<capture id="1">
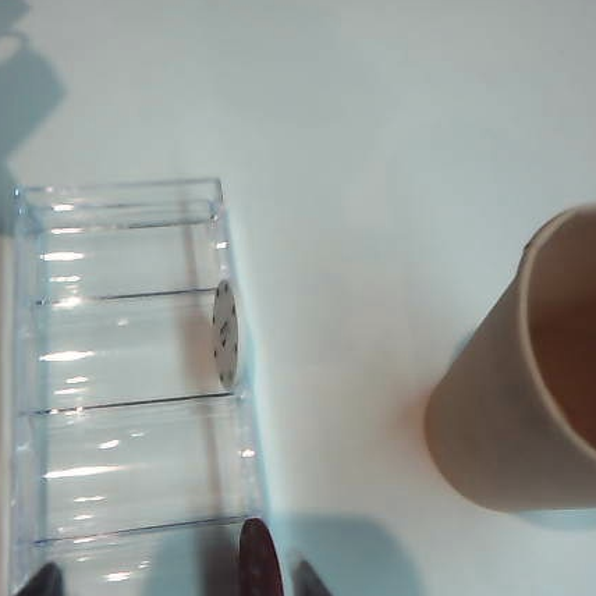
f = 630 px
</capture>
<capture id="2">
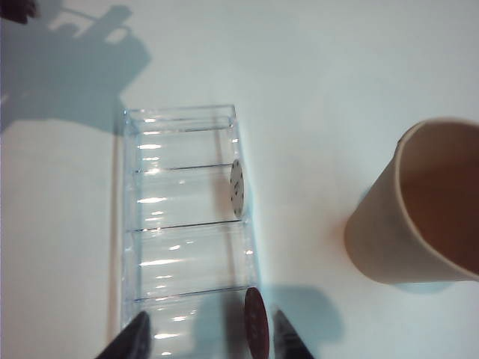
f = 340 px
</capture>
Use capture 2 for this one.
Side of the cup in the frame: right.
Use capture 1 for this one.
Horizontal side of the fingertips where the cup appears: right
